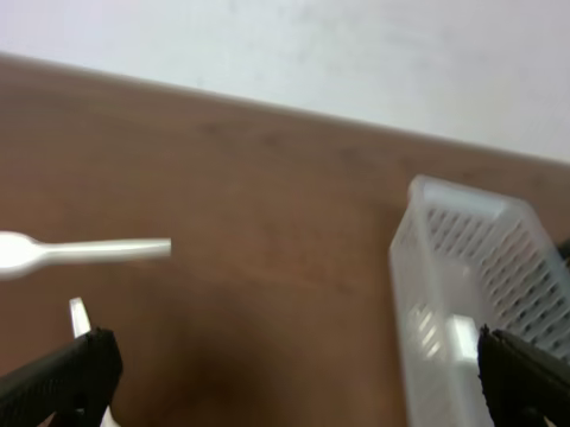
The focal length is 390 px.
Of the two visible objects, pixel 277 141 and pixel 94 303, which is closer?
pixel 94 303

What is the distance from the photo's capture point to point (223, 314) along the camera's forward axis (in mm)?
325

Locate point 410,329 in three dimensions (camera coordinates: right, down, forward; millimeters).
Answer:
(104, 96, 316)

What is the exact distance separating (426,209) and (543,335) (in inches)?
5.89

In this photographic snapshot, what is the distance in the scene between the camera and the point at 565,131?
674 mm

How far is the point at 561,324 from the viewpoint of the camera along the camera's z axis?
0.982 ft

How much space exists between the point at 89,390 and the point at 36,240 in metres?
0.304

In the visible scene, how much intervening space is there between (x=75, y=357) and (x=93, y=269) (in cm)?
27.3

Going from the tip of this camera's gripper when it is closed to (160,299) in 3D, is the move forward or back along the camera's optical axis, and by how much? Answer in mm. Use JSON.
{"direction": "forward", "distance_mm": 228}

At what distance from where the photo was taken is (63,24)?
0.531 m

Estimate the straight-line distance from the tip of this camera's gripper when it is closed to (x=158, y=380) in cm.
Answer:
22.0

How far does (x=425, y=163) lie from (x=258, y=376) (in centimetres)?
43.1

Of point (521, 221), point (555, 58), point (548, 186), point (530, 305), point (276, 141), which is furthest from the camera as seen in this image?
point (548, 186)

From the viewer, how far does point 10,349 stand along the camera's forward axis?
270 mm

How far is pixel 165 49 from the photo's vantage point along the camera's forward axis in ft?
1.818

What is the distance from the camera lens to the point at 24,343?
0.900 ft

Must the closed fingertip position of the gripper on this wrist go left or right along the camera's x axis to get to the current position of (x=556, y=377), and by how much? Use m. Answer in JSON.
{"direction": "right", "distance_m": 0.046}

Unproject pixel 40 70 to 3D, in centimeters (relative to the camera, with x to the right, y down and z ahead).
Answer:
(-34.2, -20.0, 54.5)

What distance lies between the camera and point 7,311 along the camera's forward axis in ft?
0.945

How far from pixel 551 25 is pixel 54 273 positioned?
0.700m

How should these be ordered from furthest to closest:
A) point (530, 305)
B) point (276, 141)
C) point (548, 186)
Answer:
point (548, 186) > point (276, 141) > point (530, 305)

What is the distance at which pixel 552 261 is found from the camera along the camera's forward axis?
32.7 cm

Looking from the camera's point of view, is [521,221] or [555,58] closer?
[521,221]

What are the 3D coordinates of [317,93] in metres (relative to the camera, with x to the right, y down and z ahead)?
(0.052, -0.190, 0.609)

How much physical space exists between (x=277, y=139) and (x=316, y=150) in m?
0.057

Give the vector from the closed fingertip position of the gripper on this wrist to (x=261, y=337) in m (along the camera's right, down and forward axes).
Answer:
(-0.021, 0.068, 0.222)

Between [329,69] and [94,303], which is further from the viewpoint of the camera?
[329,69]
